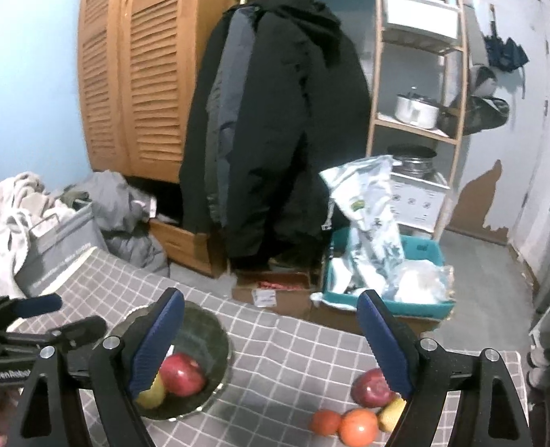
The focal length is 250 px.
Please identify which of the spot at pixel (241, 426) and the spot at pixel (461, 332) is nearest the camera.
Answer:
spot at pixel (241, 426)
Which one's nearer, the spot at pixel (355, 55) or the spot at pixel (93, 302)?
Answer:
spot at pixel (93, 302)
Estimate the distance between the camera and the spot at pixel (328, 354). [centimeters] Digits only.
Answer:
39.0
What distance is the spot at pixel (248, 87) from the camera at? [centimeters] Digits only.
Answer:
53.0
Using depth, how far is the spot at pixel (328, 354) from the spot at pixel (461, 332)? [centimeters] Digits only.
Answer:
83.3
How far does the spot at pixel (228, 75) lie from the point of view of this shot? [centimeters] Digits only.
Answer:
54.0
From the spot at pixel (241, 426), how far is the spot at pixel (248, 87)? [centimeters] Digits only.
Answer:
66.9
